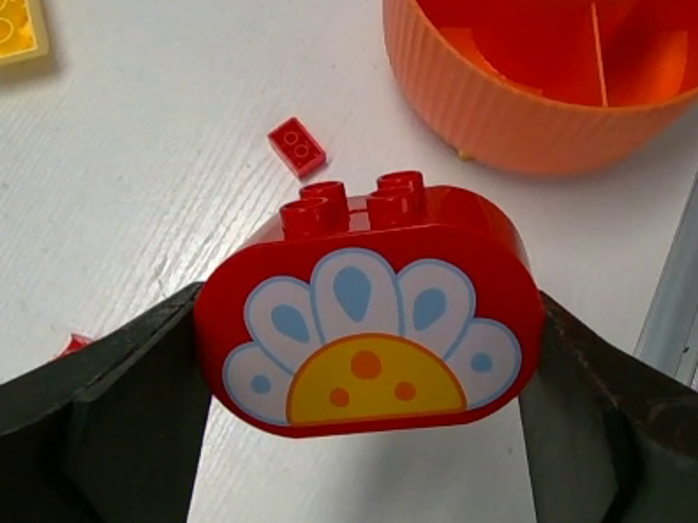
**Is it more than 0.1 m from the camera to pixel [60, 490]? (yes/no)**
no

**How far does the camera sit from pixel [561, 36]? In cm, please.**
It's roughly 25.7 cm from the lens.

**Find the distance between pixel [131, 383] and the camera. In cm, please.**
It's about 10.1 cm away.

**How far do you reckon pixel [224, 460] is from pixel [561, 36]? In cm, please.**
roughly 21.9 cm

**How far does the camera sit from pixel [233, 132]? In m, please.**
Roughly 0.329 m.

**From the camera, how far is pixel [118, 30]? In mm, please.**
It's 340 mm away.

